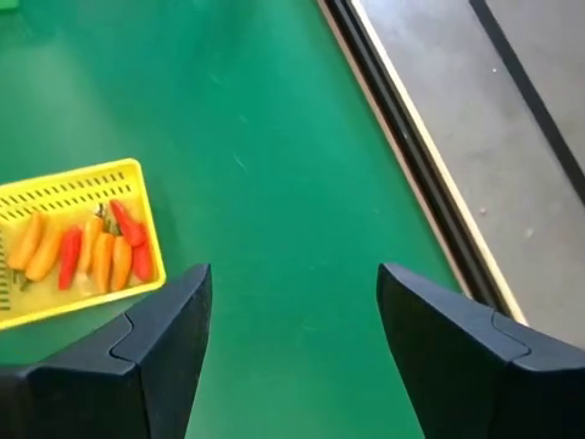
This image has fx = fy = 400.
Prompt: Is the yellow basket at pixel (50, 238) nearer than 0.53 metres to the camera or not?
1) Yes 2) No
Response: 1)

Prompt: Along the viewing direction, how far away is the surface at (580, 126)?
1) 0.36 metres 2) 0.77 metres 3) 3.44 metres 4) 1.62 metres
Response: 4)

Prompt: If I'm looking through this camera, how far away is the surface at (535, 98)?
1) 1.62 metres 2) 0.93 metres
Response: 1)

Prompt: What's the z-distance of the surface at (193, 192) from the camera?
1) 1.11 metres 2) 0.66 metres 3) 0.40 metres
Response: 3)

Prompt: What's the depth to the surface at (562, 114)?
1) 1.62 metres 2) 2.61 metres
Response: 1)

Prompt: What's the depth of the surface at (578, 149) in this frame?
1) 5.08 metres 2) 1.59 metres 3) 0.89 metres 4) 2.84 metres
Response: 2)

